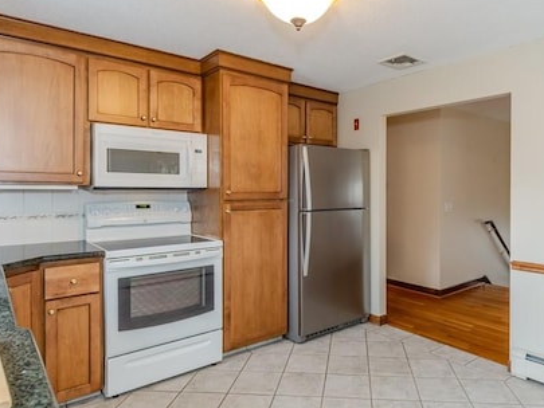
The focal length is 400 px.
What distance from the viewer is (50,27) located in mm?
2620

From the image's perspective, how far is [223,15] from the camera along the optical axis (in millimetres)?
2298

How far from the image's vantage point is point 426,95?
315 centimetres

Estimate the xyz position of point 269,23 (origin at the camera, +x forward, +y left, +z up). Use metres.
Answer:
(2.38, 0.01, 1.09)

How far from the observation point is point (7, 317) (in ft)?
4.82

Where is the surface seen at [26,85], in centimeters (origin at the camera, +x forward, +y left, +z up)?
(262, 146, 73)

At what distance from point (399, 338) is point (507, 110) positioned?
338cm

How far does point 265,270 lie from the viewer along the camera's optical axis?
3.30 metres

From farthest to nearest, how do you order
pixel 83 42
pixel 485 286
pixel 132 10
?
1. pixel 485 286
2. pixel 83 42
3. pixel 132 10

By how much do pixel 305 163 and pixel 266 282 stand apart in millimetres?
1022

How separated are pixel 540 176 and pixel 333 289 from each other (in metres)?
1.87

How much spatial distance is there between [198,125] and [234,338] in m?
1.66

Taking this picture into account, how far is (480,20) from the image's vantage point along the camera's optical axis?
2.16 metres

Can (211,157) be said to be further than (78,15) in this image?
Yes

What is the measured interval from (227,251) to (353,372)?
125 centimetres

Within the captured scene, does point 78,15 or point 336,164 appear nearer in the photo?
point 78,15

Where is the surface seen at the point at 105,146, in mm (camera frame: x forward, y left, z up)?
(2828, 1086, 388)

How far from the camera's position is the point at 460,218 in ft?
15.9

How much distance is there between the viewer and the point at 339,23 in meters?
2.32

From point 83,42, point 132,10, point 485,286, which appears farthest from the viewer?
point 485,286

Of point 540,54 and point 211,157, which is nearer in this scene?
point 540,54

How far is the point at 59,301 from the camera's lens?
2526mm

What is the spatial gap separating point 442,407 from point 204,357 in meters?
1.61
